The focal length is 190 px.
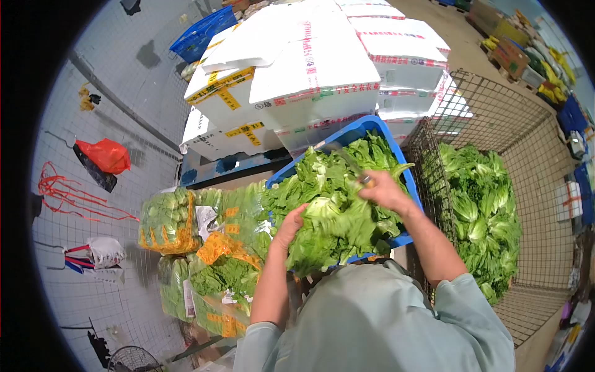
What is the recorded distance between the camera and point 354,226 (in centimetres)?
41.9

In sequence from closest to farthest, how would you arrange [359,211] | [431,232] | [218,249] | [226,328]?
[431,232]
[359,211]
[218,249]
[226,328]

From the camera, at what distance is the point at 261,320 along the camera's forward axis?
34.3 cm

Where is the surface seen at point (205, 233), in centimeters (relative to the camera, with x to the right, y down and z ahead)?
(-76.8, 22.1, 104.9)

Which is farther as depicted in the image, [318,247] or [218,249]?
[218,249]

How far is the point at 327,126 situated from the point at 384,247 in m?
0.562

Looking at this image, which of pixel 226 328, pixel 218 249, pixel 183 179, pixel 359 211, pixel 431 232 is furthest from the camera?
pixel 183 179

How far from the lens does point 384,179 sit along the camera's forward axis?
15.19 inches

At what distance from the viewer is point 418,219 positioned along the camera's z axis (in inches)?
14.17

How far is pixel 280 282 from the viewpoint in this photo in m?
0.411

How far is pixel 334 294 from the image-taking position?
0.322 metres

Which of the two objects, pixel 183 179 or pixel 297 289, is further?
pixel 183 179

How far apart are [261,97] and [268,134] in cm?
73.1

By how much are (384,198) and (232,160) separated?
152.5cm

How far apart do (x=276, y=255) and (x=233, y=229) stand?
2.455 feet

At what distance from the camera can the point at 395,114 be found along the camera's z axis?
0.935m

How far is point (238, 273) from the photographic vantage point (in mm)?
890

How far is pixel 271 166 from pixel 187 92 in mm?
1007

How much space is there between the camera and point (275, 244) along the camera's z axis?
0.441 metres

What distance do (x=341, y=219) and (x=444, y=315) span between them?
0.282 meters

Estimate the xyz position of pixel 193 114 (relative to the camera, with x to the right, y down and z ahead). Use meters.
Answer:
(-1.090, -0.711, 1.197)

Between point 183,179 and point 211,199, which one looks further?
point 183,179

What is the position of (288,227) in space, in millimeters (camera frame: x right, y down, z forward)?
(-81, 65, 428)
